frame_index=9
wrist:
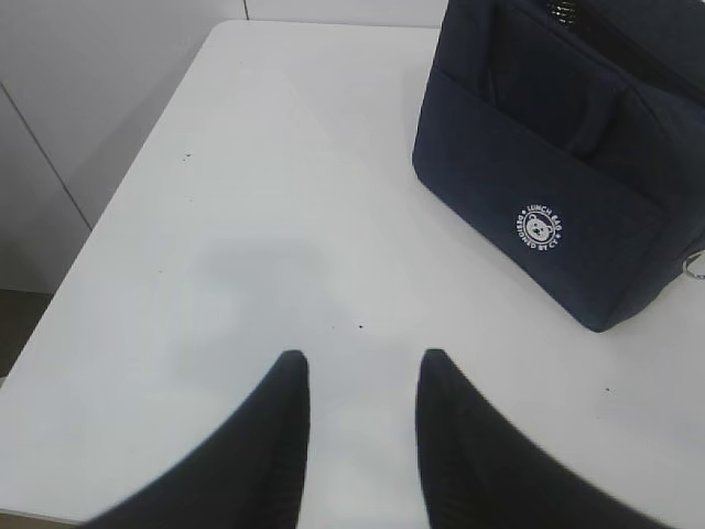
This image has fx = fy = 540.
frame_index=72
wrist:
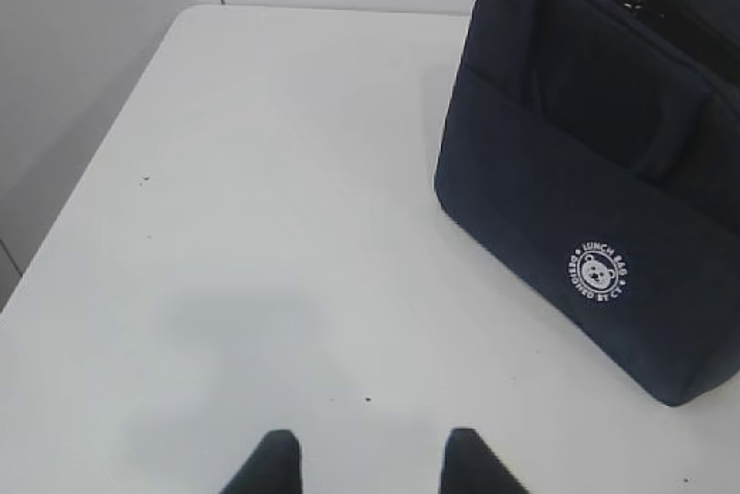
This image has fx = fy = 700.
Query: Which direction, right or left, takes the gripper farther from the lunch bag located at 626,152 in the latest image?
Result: left
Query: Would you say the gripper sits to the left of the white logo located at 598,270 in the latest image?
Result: yes
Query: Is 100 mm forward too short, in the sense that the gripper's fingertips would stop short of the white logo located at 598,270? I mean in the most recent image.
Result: yes
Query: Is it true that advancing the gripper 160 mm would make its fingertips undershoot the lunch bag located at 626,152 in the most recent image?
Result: yes
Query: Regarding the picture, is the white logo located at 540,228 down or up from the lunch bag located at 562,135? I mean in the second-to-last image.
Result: down
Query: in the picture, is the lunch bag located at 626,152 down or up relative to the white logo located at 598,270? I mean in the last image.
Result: up
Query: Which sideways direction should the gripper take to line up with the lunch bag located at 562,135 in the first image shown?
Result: right
